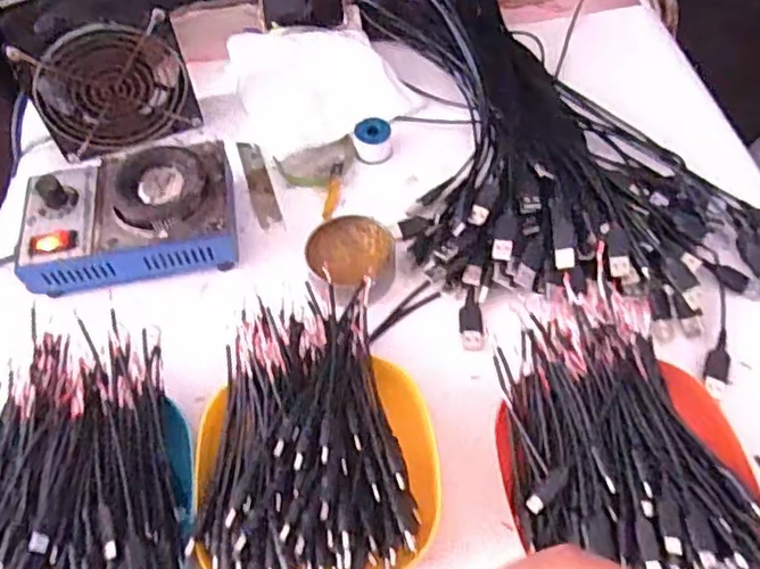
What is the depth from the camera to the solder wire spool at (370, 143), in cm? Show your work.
Edges: (372, 117), (372, 164)
Real size across the line of sight ≈ 3.8 cm
Size in the image = 164 − 117 = 47 px
Focal length ≈ 680 px
Depth = focal length × real size / size in the image = 680 × 3.8 / 47 = 55.0 cm
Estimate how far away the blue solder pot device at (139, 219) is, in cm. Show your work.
Edges: (18, 235), (234, 201)
Real size across the line of sight ≈ 16.0 cm
Size in the image = √((234 − 18)² + (235 − 201)²) = 219 px
Depth = focal length × real size / size in the image = 680 × 16.0 / 219 = 49.7 cm
